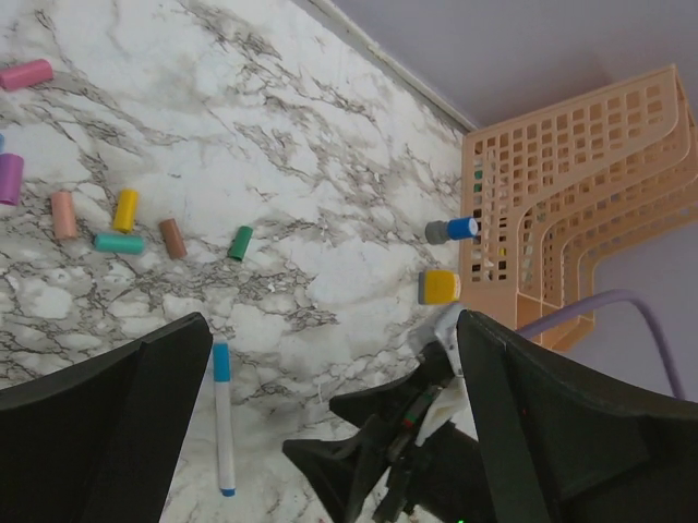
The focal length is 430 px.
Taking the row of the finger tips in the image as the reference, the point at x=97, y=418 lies below it.
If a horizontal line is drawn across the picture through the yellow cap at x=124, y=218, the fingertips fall below it.
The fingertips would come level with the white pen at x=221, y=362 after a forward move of 83 millimeters.
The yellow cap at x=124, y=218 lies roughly 225 millimeters from the fingertips.
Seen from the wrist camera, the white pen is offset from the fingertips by 99 millimeters left.
